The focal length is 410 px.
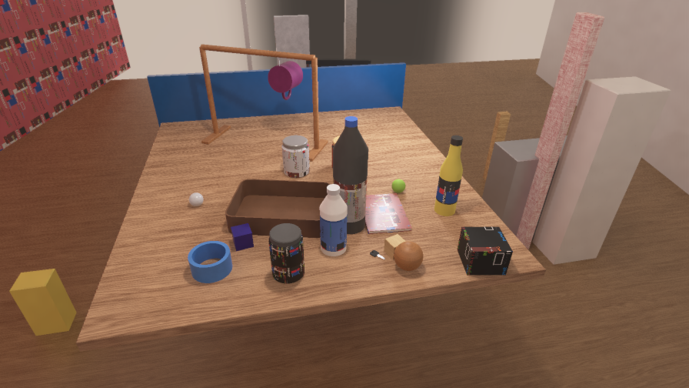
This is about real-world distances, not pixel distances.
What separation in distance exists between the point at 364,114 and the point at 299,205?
2.453ft

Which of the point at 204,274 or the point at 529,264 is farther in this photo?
the point at 529,264

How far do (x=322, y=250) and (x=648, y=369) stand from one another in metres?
1.648

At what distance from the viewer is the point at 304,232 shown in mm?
1087

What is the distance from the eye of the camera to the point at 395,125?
1719 millimetres

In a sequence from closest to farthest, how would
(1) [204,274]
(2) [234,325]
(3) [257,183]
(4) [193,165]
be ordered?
(2) [234,325] → (1) [204,274] → (3) [257,183] → (4) [193,165]

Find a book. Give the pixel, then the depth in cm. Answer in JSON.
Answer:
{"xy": [385, 214], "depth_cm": 117.0}

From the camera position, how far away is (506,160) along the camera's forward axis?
7.354 feet

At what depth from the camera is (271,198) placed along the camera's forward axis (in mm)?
1246

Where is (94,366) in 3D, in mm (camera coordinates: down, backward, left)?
(728, -1748, 1055)

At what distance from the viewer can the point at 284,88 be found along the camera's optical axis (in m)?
1.417

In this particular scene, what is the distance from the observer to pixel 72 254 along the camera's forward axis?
2.339m

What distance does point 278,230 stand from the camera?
0.917 m

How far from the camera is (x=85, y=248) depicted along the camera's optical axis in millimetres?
2385

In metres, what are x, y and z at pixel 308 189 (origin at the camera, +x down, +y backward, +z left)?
(-0.013, -1.237, 0.107)

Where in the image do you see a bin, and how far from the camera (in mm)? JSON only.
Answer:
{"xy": [277, 205], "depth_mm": 1212}

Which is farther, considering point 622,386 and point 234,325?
point 622,386

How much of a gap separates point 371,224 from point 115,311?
2.084 ft

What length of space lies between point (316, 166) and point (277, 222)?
0.392 m

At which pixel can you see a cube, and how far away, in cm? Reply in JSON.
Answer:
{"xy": [242, 236], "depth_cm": 103.0}

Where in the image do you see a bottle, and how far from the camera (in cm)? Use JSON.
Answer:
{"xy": [333, 222], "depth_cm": 97.7}
